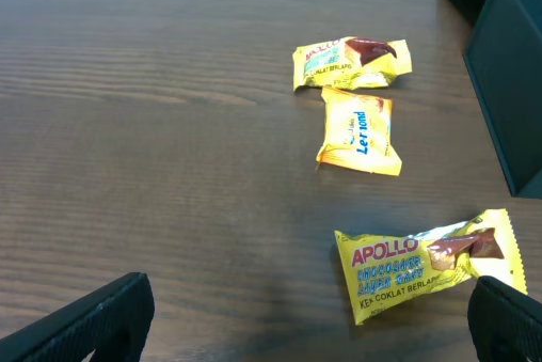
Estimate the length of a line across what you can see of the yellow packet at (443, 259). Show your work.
Actual size ≈ 9.6 cm
Opposite edges: (346, 278), (516, 246)
Size in the image = √((516 - 346)² + (278 - 246)²) = 173 px
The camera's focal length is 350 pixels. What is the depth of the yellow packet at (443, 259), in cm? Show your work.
Distance from the camera = focal length × actual size / size in the image = 350 × 9.6 / 173 = 19.4 cm
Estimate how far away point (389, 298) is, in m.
0.189
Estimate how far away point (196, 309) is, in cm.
20.0
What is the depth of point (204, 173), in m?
0.259
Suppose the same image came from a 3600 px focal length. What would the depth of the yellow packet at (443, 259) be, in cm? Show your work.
Distance from the camera = focal length × actual size / size in the image = 3600 × 9.6 / 173 = 199.8 cm
